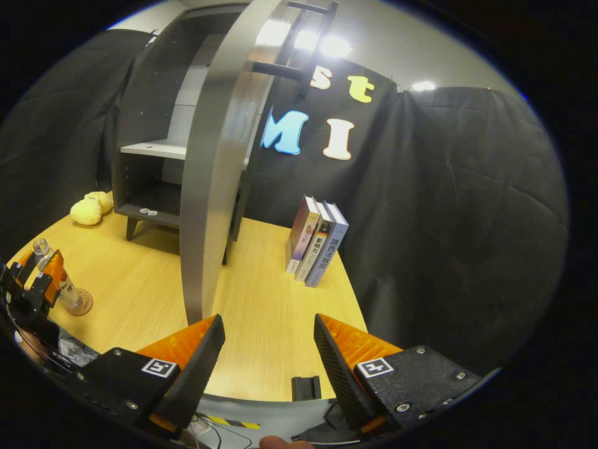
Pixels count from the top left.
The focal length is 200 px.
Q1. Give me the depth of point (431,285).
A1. 641 mm

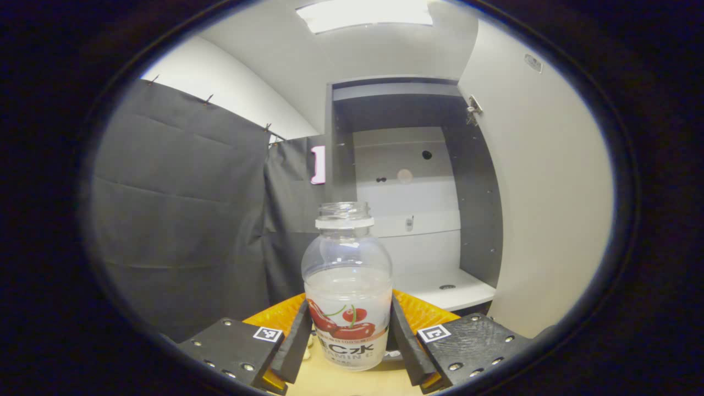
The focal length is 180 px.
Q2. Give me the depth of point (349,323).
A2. 78 mm

